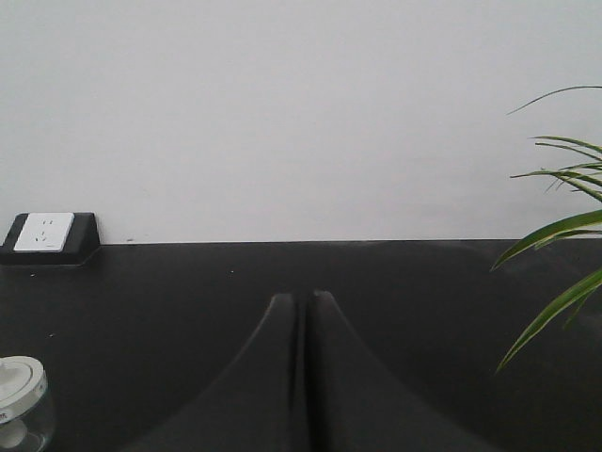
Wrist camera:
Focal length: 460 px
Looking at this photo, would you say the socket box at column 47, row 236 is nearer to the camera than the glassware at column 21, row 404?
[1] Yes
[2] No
[2] No
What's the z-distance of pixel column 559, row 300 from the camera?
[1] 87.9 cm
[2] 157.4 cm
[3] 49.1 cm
[3] 49.1 cm
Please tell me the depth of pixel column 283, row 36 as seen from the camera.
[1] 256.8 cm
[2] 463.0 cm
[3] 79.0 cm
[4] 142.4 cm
[3] 79.0 cm
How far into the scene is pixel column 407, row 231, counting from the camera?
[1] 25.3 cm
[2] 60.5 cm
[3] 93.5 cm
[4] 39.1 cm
[3] 93.5 cm
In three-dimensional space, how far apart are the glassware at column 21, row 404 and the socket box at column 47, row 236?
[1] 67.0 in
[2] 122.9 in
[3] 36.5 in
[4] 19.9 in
[4] 19.9 in
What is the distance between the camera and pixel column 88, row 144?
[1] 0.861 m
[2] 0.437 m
[1] 0.861 m
